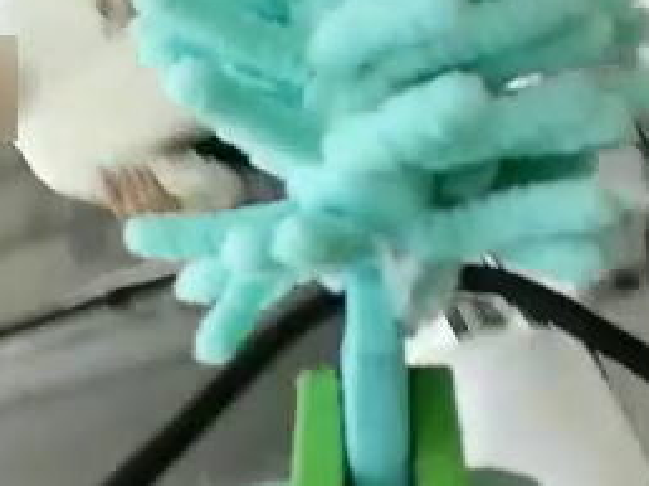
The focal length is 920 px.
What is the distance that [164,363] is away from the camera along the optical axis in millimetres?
2546

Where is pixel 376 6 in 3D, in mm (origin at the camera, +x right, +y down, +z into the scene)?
(6, -28, 105)

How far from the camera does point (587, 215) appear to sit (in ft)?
0.36

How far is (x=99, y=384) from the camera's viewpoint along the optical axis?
2.50m

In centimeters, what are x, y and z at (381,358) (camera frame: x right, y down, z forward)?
(0.8, 1.6, 12.4)

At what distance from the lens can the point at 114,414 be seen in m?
2.52

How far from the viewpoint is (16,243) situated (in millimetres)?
2263

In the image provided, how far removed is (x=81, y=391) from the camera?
248.7 cm

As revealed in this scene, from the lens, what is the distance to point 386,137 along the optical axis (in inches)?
4.20

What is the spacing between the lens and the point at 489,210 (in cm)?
11.3

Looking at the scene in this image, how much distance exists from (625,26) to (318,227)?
0.05 meters

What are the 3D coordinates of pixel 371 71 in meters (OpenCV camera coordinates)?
(0.006, -0.021, 0.110)

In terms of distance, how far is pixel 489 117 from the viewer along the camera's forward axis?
0.10 m
